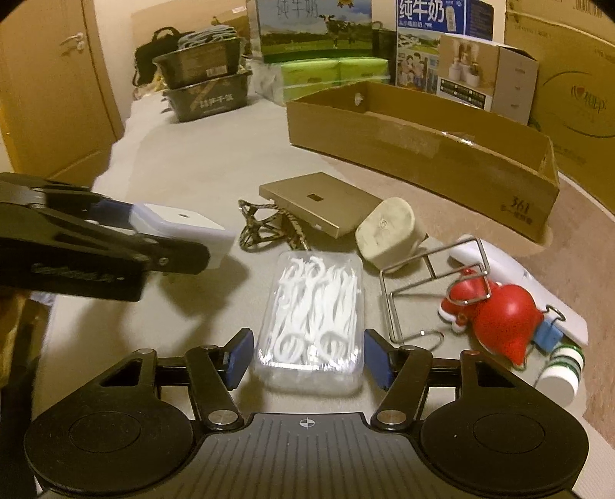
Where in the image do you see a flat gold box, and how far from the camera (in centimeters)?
(319, 204), 22.6 centimeters

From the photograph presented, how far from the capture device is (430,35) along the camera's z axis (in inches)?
16.30

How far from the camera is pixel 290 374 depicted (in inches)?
5.52

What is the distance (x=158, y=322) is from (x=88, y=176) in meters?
1.811

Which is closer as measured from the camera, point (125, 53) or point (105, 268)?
point (105, 268)

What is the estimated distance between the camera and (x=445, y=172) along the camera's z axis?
0.253 metres

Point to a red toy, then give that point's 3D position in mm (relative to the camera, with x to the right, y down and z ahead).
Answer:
[500, 315], at (111, 28, 137)

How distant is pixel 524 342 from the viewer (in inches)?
5.04

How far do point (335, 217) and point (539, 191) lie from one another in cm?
19.3

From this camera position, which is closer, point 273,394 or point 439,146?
point 273,394

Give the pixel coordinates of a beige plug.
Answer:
(388, 234)

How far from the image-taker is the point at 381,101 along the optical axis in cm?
44.3

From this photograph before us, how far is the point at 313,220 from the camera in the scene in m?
0.212

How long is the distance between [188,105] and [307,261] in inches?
20.86

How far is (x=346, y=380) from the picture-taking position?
0.464 ft

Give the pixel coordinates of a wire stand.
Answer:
[431,276]

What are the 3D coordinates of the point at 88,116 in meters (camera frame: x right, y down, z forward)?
(-1.265, -0.863, 1.129)

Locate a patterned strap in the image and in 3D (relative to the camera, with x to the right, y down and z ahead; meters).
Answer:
[265,227], at (-0.036, -0.033, 0.245)

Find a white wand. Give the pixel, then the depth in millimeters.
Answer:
(538, 292), 166 millimeters

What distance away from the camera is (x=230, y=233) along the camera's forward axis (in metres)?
0.180

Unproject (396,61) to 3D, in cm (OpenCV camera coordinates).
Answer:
(21.8, -50.0, 54.8)

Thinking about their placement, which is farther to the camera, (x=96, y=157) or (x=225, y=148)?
(x=96, y=157)

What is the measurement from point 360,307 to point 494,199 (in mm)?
186
